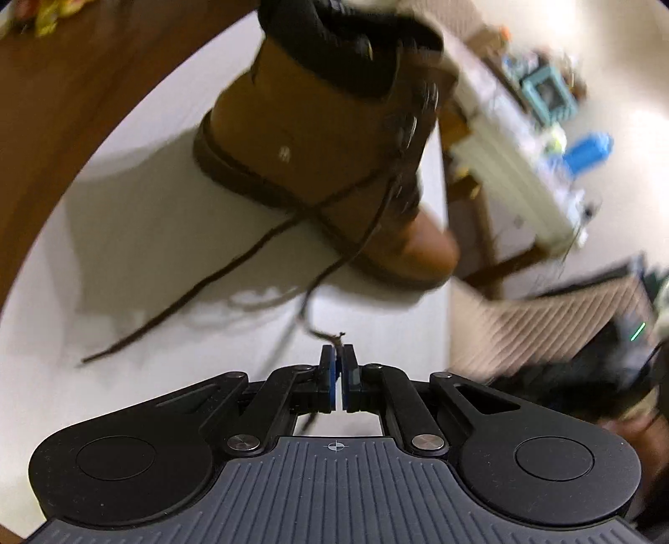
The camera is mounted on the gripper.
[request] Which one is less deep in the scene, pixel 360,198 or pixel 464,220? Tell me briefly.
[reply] It looks like pixel 360,198 is nearer.
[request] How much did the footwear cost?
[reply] The photo can't show what it cost.
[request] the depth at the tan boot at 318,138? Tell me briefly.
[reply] It's 16.9 centimetres away.
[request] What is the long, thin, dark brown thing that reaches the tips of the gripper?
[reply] A shoelace
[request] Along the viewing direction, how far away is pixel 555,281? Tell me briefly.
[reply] The camera is 133.6 centimetres from pixel 555,281.
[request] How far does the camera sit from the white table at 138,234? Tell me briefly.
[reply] The depth is 18.0 centimetres.
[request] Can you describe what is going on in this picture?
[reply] A black gripper is at the bottom of the view, with the end of a dark lace at its closed tips. The lace belongs to a brown ankle-high boot standing on a pale, curved surface. The background is blurry, with a light-coloured table holding assorted items and a tan woven-looking surface.
